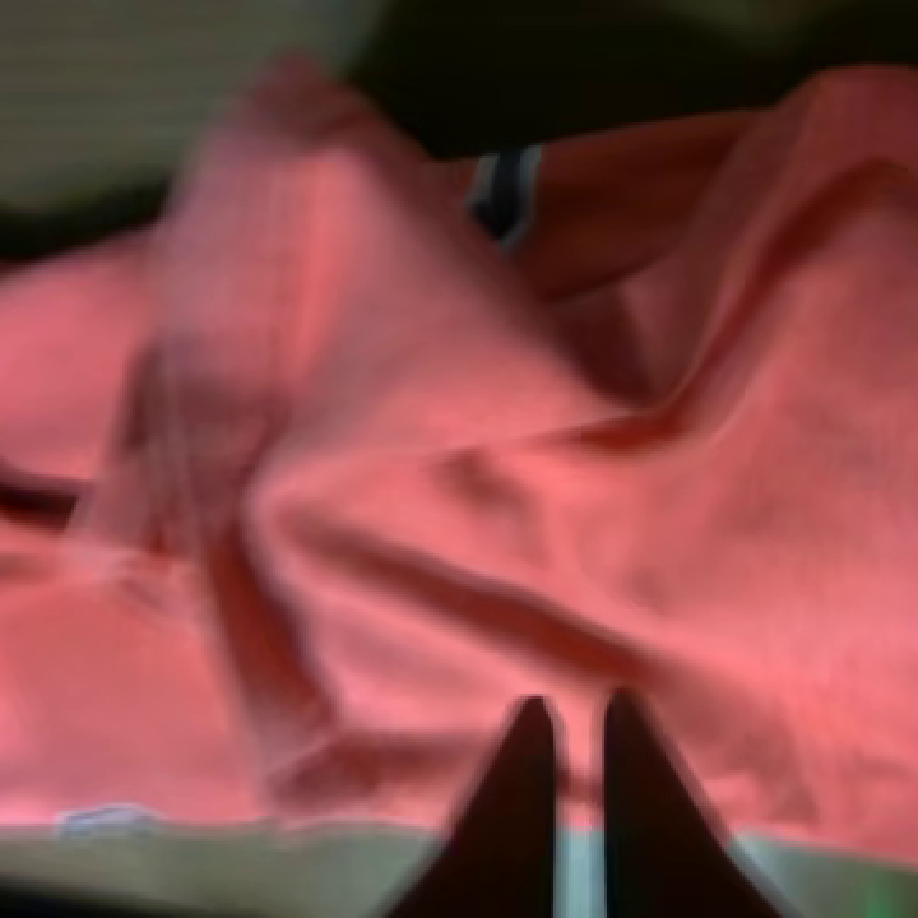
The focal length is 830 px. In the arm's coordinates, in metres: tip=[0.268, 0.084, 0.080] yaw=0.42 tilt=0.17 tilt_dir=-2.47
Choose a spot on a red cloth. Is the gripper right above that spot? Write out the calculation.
Red cloth: pixel (761, 455)
Going straight down, the gripper lands at: (633, 488)
Offset right in the image ≈ 0.022 m
Offset up in the image ≈ 0.009 m
Image right, in the arm's axes = (cos(yaw), sin(yaw)) = (cos(0.42), sin(0.42)) = (0.913, 0.408)
Image up, in the arm's axes = (-sin(yaw), cos(yaw)) = (-0.408, 0.913)
Move = offset right × image right + offset up × image up = 0.022 × (0.913, 0.408) + 0.009 × (-0.408, 0.913) = (0.016, 0.017) m
New position = tip + move = (0.268, 0.084) + (0.016, 0.017) = (0.284, 0.101) m
Distance to move = √(0.016² + 0.017²) = 0.023 m
Lined up (within 0.02 m)? 0.023 ≥ 0.02, so no
